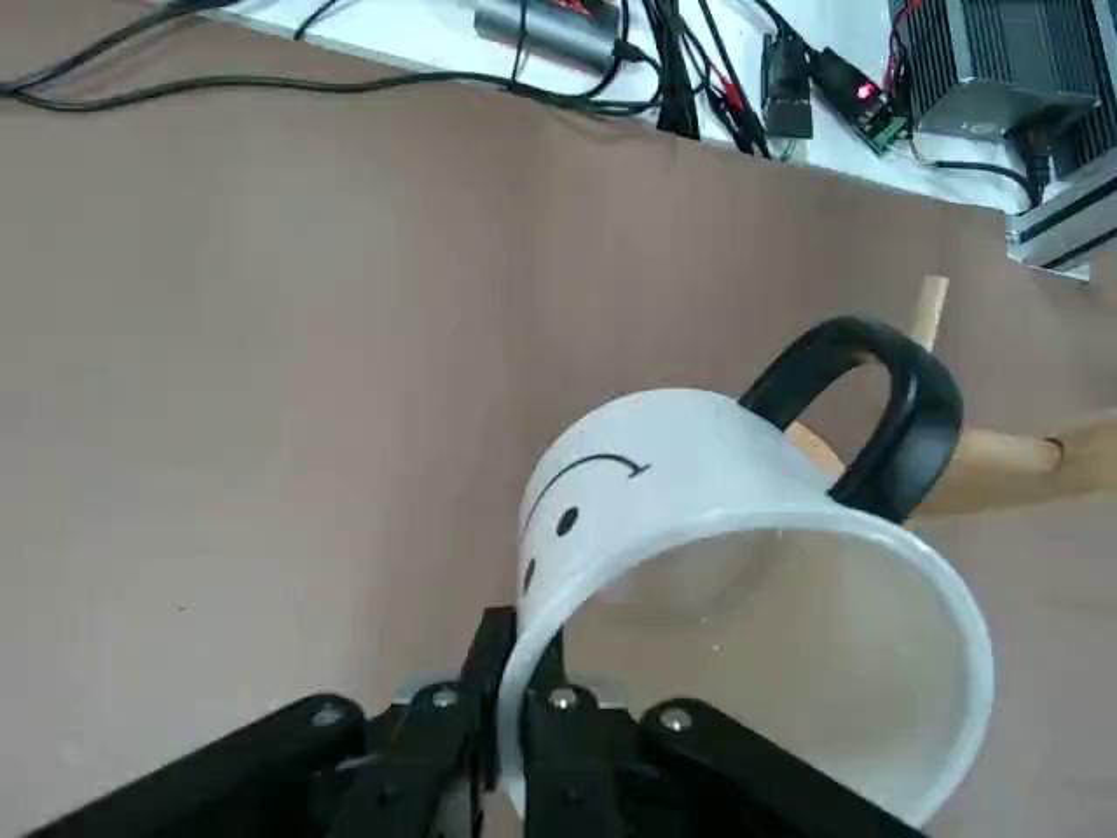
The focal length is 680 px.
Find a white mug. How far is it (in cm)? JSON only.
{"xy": [704, 568], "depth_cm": 20.2}
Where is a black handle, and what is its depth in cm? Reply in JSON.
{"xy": [904, 454], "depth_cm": 12.6}
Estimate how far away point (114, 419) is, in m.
0.35
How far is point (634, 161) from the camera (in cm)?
45.3
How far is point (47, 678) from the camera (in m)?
0.32
